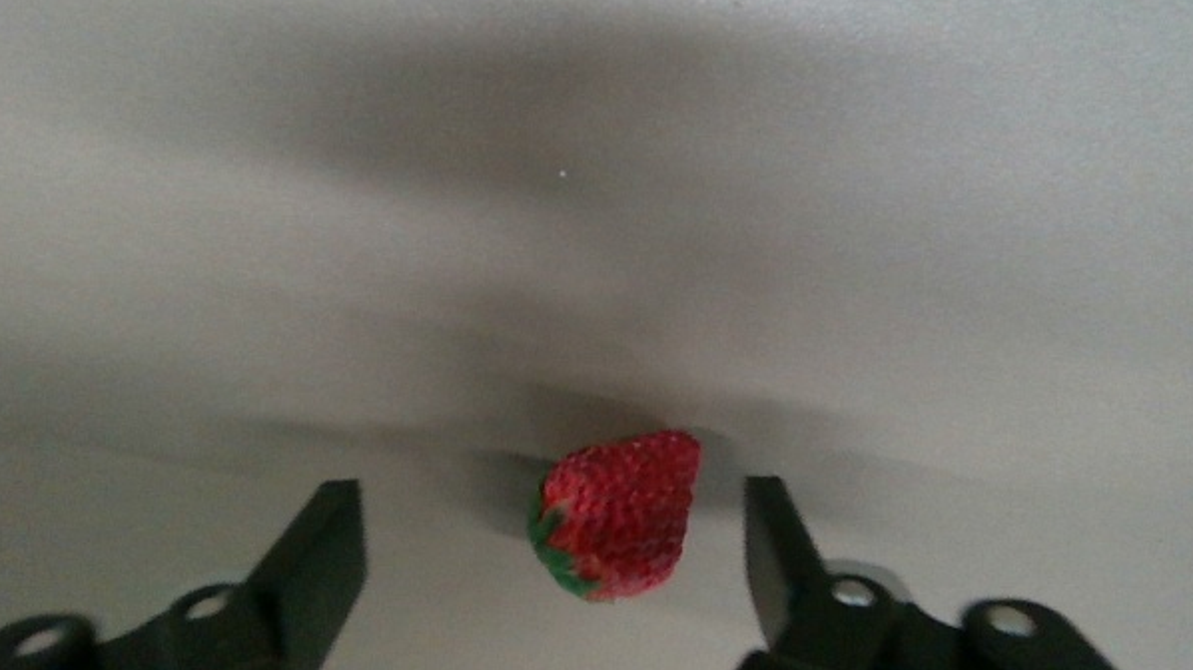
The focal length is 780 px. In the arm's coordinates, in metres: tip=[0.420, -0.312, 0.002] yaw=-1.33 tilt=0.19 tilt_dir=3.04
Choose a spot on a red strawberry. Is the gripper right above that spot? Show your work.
Red strawberry: pixel (611, 507)
Spot straight below the gripper: (554, 507)
Offset right in the image ≈ 0.013 m
Offset up in the image ≈ 0.006 m
Image right, in the arm's axes = (cos(yaw), sin(yaw)) = (cos(-1.33), sin(-1.33)) = (0.238, -0.971)
Image up, in the arm's axes = (-sin(yaw), cos(yaw)) = (0.971, 0.238)
Move = offset right * image right + offset up * image up = 0.013 * (0.238, -0.971) + 0.006 * (0.971, 0.238) = (0.009, -0.011) m
New position = tip + move = (0.420, -0.312) + (0.009, -0.011) = (0.429, -0.323) m
Distance to move = sqrt(0.009^2 + (-0.011)^2) = 0.014 m
Lined up (within 0.02 m)? 0.014 < 0.02, so yes
